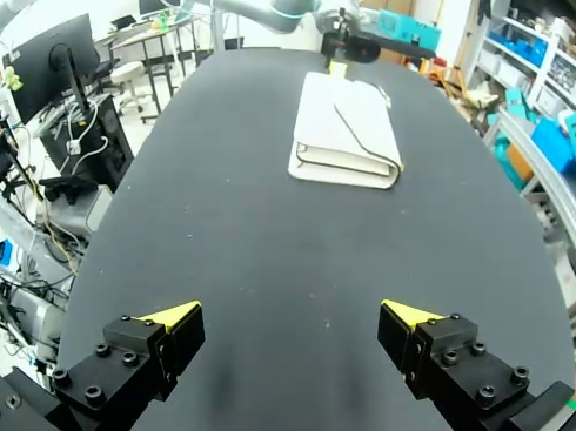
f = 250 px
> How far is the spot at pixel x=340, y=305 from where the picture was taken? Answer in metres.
Its depth is about 0.212 m.
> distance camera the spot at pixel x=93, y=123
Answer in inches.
Close to 33.9 in.
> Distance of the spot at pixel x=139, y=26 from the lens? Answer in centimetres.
Somewhere near 176.4 cm.
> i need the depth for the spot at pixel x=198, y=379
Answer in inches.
Depth: 6.4 in.
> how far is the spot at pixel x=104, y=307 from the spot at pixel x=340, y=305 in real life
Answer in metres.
My estimate is 0.235 m.
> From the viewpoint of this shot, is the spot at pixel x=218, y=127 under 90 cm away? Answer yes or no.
yes
